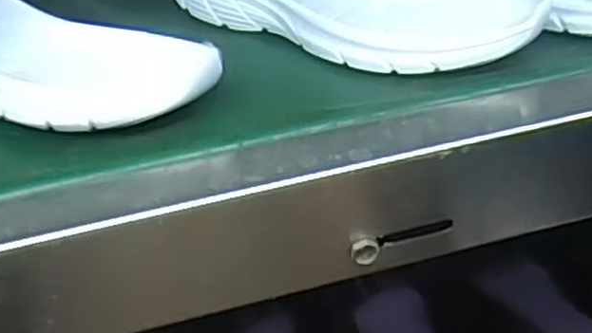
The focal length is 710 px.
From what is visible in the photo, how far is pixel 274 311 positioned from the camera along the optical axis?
0.750 meters

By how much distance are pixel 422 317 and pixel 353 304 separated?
75 mm

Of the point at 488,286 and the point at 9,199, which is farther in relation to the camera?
the point at 488,286

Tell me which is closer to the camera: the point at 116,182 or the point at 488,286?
the point at 116,182

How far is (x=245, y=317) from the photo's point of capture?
2.465ft

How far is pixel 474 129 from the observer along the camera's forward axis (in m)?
0.377

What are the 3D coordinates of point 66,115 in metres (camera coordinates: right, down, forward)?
(-0.127, -0.028, 0.403)

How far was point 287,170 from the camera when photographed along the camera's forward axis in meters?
0.363

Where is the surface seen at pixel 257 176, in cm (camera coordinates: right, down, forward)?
(-2.0, 0.5, 36.4)

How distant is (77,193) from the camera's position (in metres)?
0.370

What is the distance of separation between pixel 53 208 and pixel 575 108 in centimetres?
28.5

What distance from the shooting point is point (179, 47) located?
42.0 cm

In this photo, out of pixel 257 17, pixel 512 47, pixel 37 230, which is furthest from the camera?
pixel 257 17

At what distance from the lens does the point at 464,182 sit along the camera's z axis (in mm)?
767

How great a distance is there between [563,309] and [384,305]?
18.4 cm

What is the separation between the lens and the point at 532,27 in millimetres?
410

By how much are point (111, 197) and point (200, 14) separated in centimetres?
20.0

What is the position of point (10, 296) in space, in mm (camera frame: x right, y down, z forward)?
(-148, 68, 373)

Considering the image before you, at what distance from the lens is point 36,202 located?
1.201 ft

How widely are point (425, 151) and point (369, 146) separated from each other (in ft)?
0.096

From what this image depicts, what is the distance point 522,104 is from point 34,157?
0.288m

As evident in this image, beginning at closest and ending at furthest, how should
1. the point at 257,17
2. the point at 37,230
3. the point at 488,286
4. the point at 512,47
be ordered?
the point at 37,230 → the point at 512,47 → the point at 257,17 → the point at 488,286

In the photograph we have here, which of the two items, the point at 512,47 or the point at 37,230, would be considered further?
the point at 512,47
